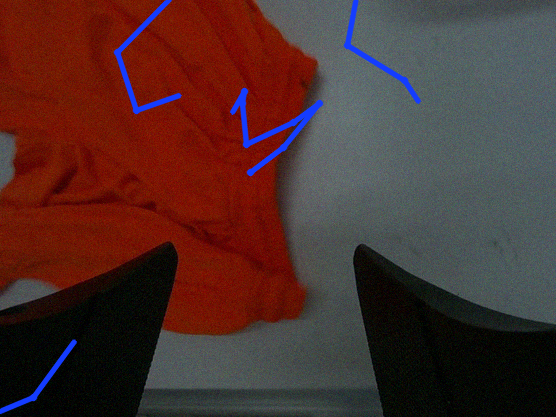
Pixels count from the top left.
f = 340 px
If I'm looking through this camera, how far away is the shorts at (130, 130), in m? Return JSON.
{"answer_m": 0.347}

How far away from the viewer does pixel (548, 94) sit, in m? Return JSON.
{"answer_m": 0.290}

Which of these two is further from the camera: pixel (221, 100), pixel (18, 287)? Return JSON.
{"answer": "pixel (18, 287)"}

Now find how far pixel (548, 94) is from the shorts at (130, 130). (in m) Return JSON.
{"answer_m": 0.395}

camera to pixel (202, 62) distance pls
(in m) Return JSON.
{"answer_m": 0.332}

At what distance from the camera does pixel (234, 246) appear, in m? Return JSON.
{"answer_m": 0.331}

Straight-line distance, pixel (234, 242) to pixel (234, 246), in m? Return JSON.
{"answer_m": 0.004}

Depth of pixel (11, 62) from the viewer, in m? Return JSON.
{"answer_m": 0.372}

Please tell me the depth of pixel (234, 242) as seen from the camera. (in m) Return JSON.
{"answer_m": 0.329}

